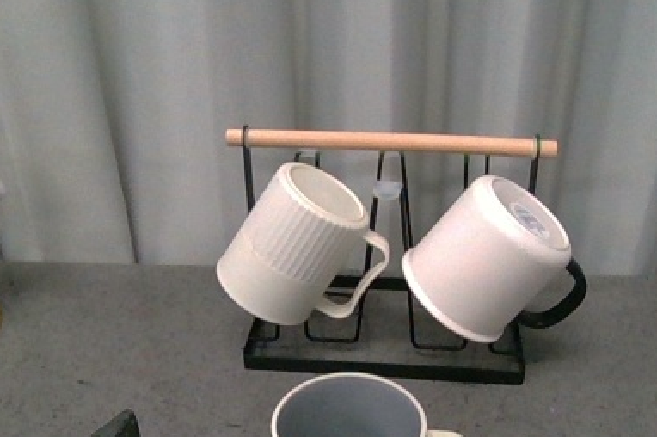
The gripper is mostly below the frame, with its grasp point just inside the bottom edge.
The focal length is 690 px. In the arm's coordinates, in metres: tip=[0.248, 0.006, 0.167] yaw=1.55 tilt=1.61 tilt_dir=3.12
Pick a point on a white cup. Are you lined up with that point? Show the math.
White cup: at (289, 250)
Spot straight below the gripper: below the picture
Error right in the picture ≈ -0.059 m
Error up in the picture ≈ 0.355 m
Picture right, in the arm's axes = (cos(yaw), sin(yaw)) = (cos(1.55), sin(1.55)) = (0.021, 1.000)
Picture up, in the arm's axes = (-sin(yaw), cos(yaw)) = (-1.000, 0.021)
Move = error right × picture right + error up × picture up = -0.059 × (0.021, 1.000) + 0.355 × (-1.000, 0.021) = (-0.356, -0.052) m
New position = tip + move = (0.248, 0.006) + (-0.356, -0.052) = (-0.108, -0.046) m
Distance to move = √((-0.356)² + (-0.052)²) = 0.360 m
Lined up (within 0.02 m)? 0.360 ≥ 0.02, so no
